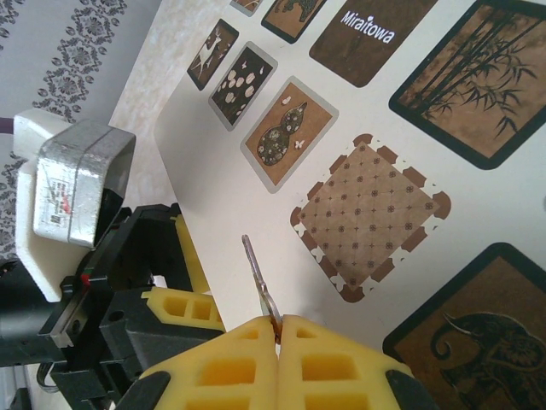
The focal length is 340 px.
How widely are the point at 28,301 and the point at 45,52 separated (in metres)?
0.591

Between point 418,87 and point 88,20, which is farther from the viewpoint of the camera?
point 88,20

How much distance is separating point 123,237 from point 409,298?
150 millimetres

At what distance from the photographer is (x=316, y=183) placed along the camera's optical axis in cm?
11.2

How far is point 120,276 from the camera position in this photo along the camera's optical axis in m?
0.162

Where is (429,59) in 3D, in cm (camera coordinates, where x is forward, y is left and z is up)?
(9.9, -4.7, 4.5)

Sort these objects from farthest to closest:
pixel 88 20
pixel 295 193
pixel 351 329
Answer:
1. pixel 88 20
2. pixel 295 193
3. pixel 351 329

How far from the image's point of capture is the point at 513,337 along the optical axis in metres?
0.065

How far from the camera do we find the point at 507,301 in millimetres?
67

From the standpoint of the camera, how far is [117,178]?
0.449 feet

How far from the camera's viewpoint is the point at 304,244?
4.32 inches

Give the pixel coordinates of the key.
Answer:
[254,269]

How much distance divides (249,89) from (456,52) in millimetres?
94

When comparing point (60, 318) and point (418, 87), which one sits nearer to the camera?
point (418, 87)

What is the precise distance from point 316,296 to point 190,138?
125mm

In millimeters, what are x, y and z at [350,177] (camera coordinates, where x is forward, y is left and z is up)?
(103, -24, 10)

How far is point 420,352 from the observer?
76mm

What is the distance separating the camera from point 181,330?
131 millimetres
